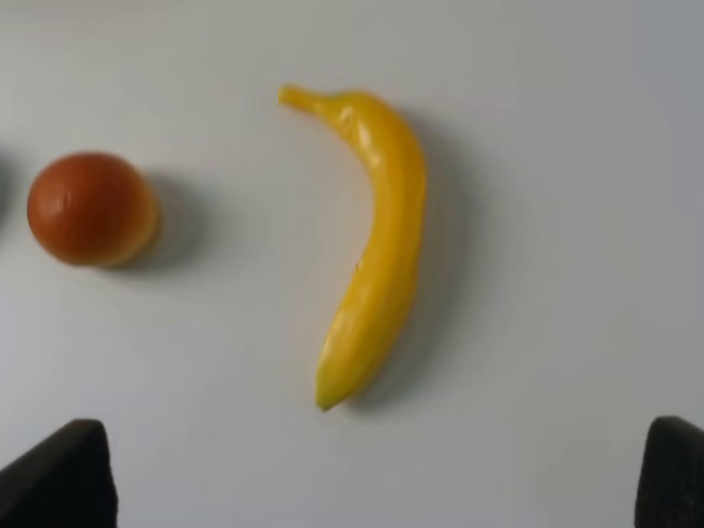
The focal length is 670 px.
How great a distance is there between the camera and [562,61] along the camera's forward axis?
0.397 m

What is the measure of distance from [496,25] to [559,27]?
37 millimetres

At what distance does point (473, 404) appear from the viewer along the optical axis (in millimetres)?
353

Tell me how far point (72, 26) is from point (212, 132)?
116 millimetres

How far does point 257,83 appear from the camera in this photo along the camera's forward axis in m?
0.405

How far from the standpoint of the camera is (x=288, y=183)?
0.389 m

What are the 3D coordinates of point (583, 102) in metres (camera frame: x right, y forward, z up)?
(0.132, 0.390, 0.092)

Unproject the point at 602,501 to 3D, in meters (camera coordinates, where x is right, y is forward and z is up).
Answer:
(0.125, 0.340, -0.118)

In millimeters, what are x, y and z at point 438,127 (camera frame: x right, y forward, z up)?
(50, 391, 79)

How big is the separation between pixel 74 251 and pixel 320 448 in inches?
6.28

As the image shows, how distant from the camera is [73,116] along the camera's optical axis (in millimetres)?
406

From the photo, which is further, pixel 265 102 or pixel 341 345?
pixel 265 102

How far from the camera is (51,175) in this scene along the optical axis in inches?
13.35

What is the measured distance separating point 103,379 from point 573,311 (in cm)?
25.5

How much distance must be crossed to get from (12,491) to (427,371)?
0.278 meters

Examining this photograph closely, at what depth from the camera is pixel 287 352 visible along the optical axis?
0.365 m

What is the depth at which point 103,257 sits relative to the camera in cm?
34.4

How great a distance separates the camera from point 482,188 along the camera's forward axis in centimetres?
38.1

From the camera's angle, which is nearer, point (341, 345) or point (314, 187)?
point (341, 345)

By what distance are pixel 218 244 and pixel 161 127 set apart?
8.1 cm
